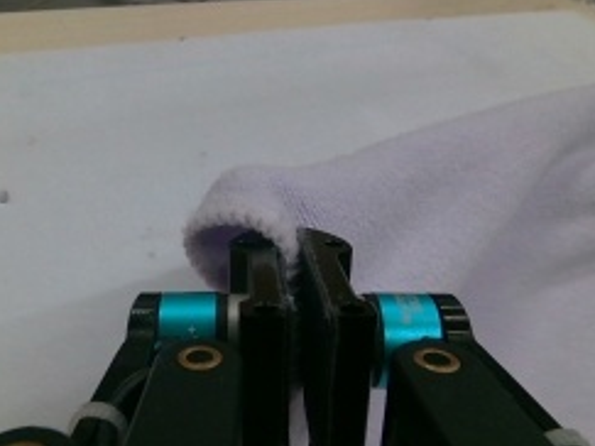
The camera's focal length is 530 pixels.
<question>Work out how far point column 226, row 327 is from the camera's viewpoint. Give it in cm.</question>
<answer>8.2</answer>
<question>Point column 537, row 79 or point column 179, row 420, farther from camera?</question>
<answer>point column 537, row 79</answer>
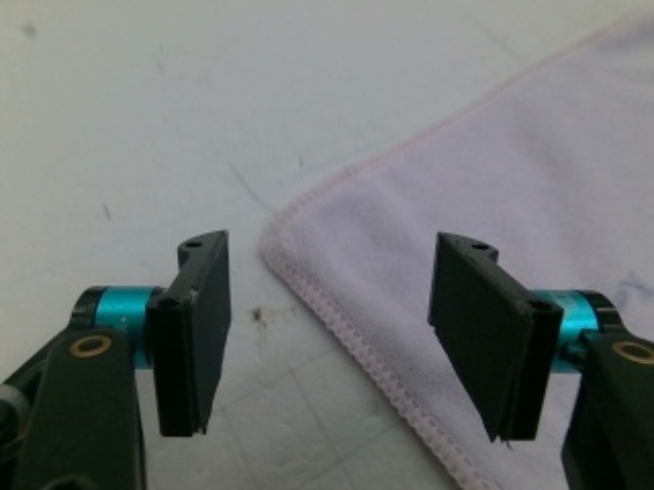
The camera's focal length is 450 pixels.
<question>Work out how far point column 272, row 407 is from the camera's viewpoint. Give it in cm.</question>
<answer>11.0</answer>
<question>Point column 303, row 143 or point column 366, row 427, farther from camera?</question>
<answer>point column 303, row 143</answer>
